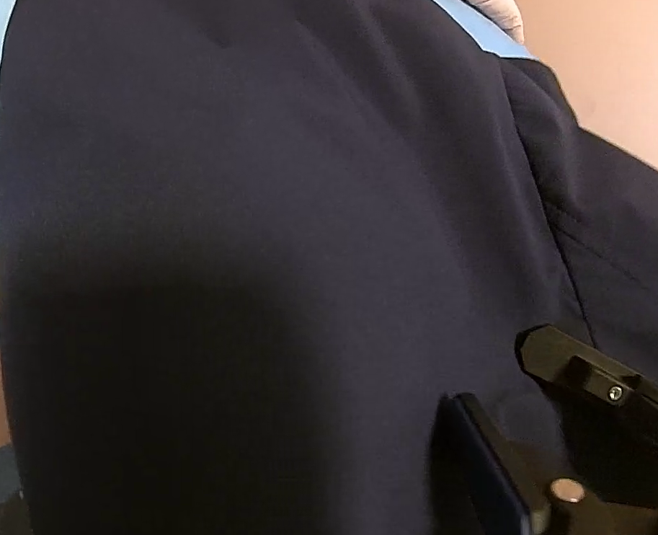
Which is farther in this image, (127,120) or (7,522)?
(127,120)

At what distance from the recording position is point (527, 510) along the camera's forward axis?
0.06 meters

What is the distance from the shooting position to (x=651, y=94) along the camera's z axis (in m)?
0.80

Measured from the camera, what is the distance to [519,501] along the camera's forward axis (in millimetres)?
65

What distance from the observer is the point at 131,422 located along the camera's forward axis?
0.07 metres

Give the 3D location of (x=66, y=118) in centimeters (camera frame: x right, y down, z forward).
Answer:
(-6.0, -3.5, 8.5)

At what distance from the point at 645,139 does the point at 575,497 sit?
111.4 cm

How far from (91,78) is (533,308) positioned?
0.16 m

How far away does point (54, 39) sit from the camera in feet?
0.30

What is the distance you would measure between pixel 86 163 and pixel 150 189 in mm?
17

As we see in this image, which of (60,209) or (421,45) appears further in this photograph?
(421,45)

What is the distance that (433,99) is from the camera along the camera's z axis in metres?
0.16

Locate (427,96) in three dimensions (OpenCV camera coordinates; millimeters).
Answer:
(38, -65, 157)

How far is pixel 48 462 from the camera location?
5.7 cm

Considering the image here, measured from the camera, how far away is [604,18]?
0.86 meters

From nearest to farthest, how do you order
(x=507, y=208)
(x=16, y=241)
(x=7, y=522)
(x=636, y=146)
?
(x=7, y=522) < (x=16, y=241) < (x=507, y=208) < (x=636, y=146)

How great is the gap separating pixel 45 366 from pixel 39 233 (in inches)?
1.06

